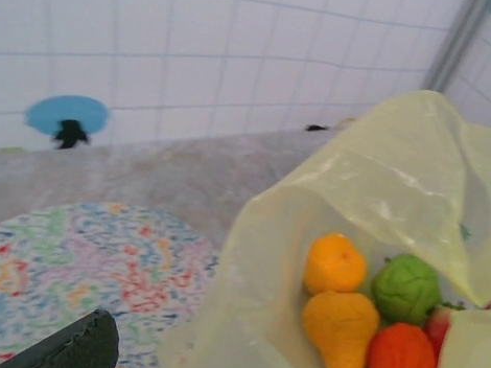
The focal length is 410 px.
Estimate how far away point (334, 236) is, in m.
0.423
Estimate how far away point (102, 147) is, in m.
0.515
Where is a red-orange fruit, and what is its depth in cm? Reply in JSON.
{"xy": [401, 359], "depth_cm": 35.0}
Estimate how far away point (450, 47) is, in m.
0.760
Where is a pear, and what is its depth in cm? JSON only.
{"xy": [340, 329], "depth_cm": 35.5}
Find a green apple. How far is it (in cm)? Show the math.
Location: (405, 289)
Edges: (380, 270), (430, 312)
Size in pixels = sqrt((430 - 380)**2 + (312 - 270)**2) = 65 px
Physical size ~ 6.3 cm
Distance from the camera = focal length * physical size / size in pixels = 410 * 6.3 / 65 = 39.7 cm
